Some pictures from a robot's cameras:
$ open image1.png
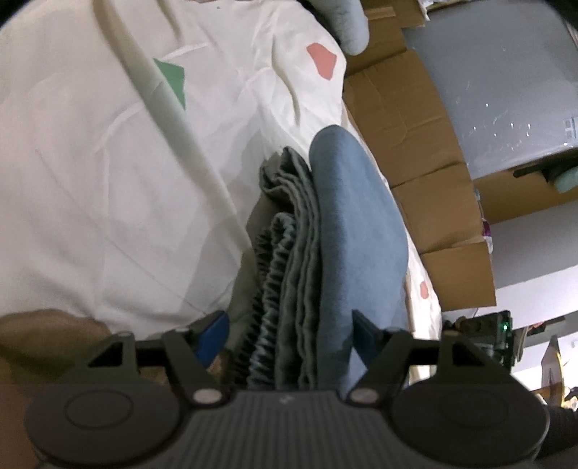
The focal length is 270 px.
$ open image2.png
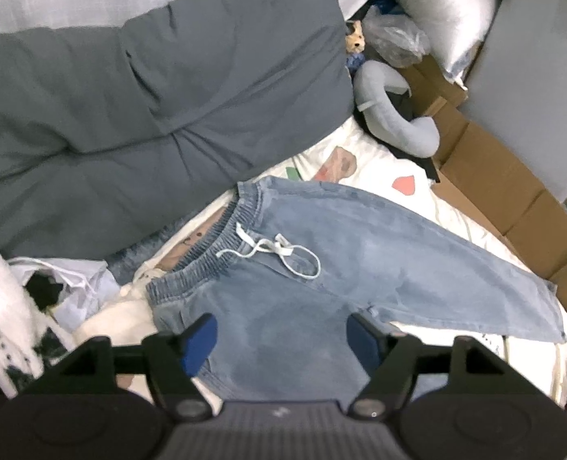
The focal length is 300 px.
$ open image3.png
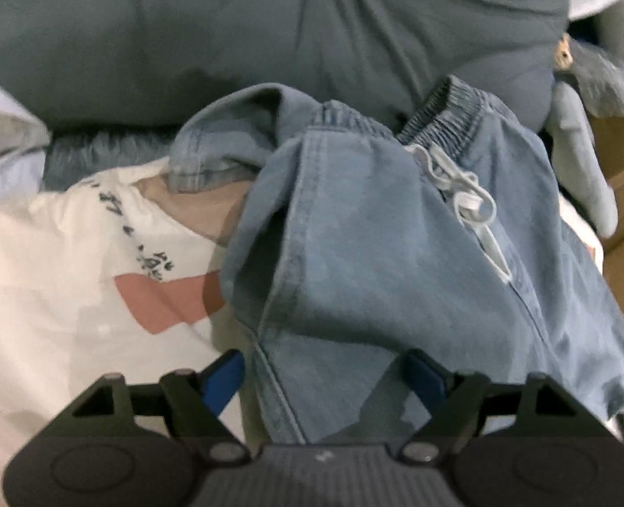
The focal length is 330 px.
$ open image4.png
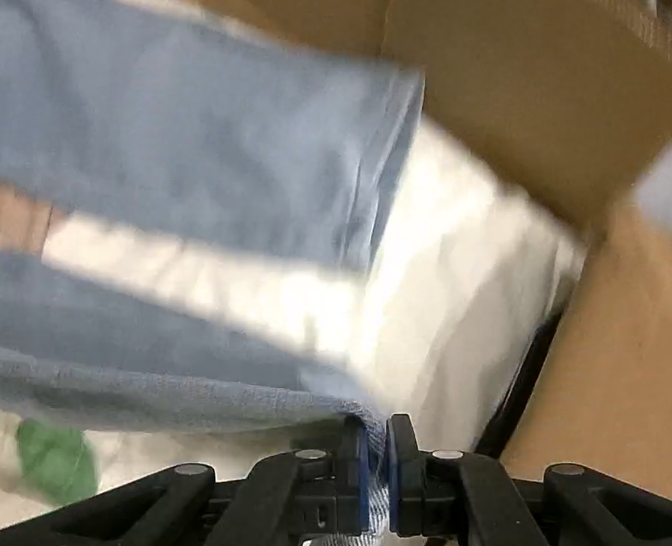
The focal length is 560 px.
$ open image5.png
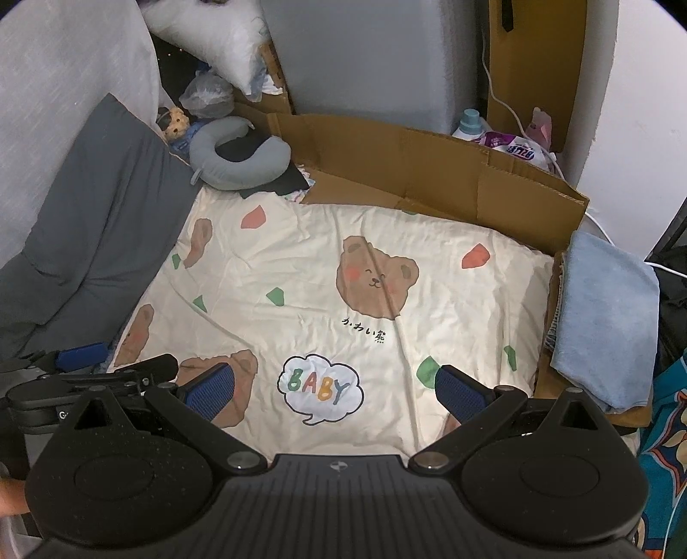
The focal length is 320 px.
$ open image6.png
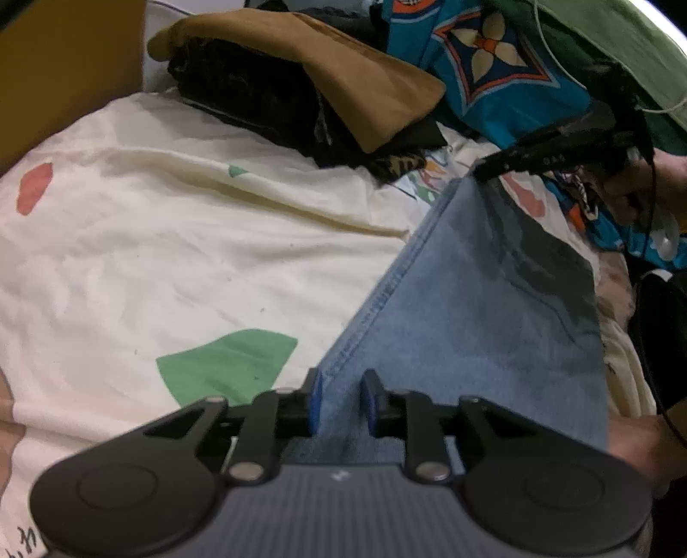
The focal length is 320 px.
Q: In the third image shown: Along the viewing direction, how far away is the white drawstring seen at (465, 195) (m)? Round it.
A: ~0.23 meters
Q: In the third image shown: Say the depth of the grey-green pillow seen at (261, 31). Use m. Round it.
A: ~0.22 meters
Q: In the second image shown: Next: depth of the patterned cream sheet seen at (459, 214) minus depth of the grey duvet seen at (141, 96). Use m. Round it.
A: ~0.31 meters
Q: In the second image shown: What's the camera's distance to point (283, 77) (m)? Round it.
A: ~0.51 meters
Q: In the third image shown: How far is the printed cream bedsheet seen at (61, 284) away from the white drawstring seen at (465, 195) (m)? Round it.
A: ~0.28 meters
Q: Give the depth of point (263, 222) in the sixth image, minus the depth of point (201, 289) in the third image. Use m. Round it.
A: 0.03 meters
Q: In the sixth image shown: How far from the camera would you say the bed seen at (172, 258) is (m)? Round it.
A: ~0.18 meters
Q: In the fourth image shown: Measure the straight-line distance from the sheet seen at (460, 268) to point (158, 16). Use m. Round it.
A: ~0.35 meters
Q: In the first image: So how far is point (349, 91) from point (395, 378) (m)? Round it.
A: ~0.62 meters
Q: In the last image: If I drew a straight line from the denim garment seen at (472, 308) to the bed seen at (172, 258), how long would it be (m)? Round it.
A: ~0.20 meters
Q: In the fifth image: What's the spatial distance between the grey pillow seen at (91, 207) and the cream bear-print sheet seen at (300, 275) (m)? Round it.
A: ~0.58 meters
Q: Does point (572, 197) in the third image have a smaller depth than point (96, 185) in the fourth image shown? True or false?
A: false
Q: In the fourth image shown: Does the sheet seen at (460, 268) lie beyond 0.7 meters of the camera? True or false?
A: false
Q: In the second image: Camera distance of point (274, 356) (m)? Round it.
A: ~0.43 meters
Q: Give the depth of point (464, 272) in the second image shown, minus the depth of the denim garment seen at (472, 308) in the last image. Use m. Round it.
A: 0.37 meters
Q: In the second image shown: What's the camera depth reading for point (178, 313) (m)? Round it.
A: ~0.43 meters
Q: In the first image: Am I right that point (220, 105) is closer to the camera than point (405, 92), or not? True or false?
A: true
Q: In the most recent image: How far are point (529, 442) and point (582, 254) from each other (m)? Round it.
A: ~0.42 meters
